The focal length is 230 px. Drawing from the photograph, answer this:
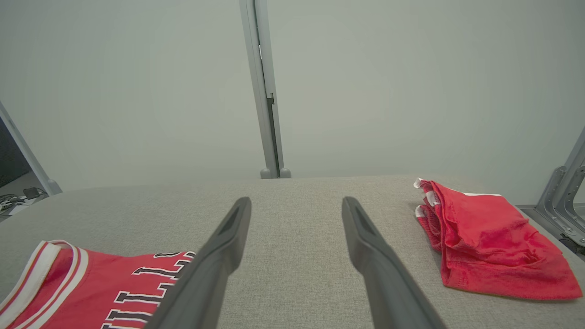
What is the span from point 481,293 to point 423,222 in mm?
113

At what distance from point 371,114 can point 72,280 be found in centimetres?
76.1

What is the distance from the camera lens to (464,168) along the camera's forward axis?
2.536ft

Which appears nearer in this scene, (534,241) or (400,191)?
(534,241)

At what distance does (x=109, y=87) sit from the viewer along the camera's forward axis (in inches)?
29.17

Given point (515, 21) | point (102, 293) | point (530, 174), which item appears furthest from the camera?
point (530, 174)

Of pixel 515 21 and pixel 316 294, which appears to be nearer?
pixel 316 294

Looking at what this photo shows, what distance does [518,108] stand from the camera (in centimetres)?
65.7

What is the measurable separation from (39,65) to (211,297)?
1.13 m

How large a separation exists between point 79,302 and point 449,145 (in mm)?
942

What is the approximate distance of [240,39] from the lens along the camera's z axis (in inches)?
25.37

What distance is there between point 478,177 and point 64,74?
1.47 m

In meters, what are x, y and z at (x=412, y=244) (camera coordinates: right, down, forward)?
(0.164, 0.084, 0.299)

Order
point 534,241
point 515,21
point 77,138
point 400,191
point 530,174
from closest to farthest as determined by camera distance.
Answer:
point 534,241
point 400,191
point 515,21
point 530,174
point 77,138

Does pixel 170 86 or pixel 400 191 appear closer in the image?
pixel 400 191

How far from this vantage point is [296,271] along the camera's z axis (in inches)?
10.77

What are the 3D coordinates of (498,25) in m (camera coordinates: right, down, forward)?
(0.554, -0.413, 0.561)

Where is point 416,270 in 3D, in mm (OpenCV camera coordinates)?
(151, 106, 265)

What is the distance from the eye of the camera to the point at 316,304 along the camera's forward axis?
0.24m

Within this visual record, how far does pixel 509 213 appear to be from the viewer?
29.3 cm

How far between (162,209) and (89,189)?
309 mm

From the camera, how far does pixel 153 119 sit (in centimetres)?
78.7

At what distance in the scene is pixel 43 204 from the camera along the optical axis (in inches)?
20.44
